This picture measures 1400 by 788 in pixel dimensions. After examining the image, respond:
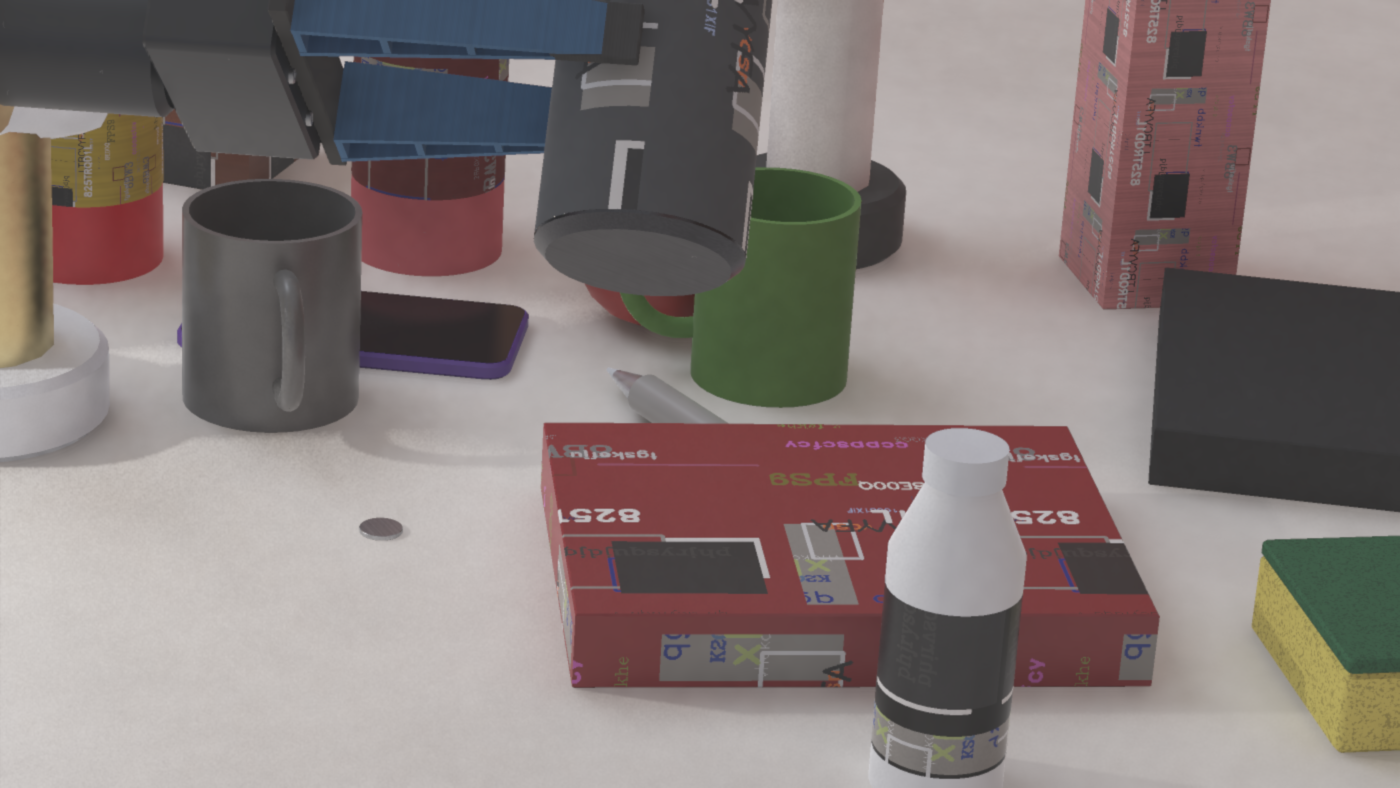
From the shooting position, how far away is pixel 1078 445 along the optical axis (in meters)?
1.620

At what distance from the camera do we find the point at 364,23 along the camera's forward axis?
108.5 cm

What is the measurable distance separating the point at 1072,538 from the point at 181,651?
36.1 cm

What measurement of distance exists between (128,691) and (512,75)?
75.3cm

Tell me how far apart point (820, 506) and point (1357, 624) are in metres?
0.227

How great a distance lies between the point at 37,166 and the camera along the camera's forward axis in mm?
1523

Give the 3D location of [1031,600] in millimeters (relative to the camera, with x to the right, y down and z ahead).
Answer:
(130, 81, 1403)

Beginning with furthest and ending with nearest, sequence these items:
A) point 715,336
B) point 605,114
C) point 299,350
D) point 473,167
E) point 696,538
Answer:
point 473,167 → point 715,336 → point 299,350 → point 696,538 → point 605,114

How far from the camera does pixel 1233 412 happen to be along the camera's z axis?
5.231 ft

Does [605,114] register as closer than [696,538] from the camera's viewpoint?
Yes

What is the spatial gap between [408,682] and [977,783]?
227 mm

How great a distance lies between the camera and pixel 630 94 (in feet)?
3.579

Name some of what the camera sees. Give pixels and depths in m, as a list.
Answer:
- bottle [950,623]: 1.280 m

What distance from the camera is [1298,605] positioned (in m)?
1.409

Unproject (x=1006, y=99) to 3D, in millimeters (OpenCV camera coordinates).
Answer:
(176, -169, 2057)

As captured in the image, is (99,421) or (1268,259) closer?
(99,421)

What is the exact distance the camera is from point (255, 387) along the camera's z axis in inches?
61.97

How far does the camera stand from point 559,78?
1113mm
